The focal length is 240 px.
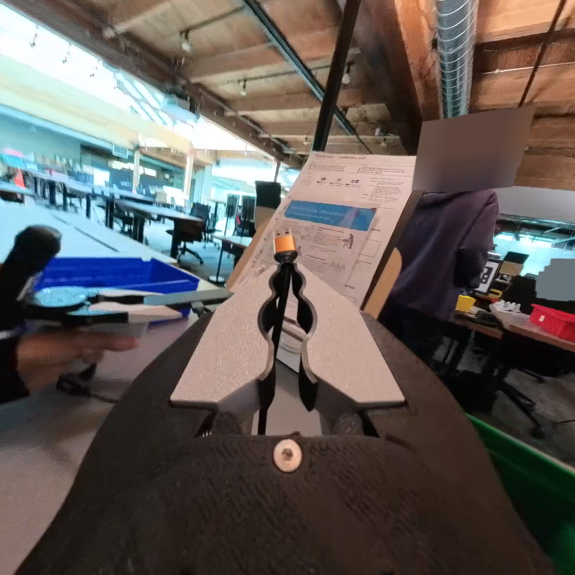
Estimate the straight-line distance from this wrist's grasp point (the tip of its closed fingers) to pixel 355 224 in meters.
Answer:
0.376

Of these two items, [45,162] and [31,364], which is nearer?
[31,364]

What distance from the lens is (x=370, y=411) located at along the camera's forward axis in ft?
0.203

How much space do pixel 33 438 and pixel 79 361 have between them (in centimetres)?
8.3

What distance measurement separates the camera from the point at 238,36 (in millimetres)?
3568

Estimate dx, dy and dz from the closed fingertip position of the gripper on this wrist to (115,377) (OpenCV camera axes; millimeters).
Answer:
(-263, 152, 217)

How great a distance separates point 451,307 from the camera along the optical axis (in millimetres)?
1040

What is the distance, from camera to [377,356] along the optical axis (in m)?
0.076

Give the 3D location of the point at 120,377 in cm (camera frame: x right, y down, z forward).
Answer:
(-25.8, 13.9, 37.2)

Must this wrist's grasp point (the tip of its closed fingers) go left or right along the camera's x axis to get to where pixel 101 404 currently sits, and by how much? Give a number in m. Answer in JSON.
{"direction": "left", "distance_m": 0.246}

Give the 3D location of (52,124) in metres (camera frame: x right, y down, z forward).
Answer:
(-4.575, -3.185, 4.704)

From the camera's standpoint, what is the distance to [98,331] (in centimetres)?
29.4

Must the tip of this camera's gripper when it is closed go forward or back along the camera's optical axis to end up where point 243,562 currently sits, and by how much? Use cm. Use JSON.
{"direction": "back", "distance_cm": 11.5}

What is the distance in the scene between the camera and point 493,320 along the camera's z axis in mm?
1432

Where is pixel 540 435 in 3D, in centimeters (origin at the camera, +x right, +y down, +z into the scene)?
(175.6, 102.7, 167.3)

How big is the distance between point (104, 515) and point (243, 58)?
5338 mm

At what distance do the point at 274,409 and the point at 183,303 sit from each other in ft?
0.712

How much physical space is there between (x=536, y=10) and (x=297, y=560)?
3.762 m

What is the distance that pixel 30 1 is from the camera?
3.253 m

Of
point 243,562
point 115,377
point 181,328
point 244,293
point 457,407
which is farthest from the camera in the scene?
point 181,328

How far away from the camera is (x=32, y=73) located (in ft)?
13.450

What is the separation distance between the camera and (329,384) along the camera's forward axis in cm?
6.8

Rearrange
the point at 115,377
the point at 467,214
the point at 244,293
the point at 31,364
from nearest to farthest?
1. the point at 244,293
2. the point at 31,364
3. the point at 115,377
4. the point at 467,214

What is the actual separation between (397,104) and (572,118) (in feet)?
9.504

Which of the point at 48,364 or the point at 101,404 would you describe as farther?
the point at 101,404

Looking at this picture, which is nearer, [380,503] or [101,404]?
[380,503]

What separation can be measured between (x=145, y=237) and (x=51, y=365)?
5.104 metres
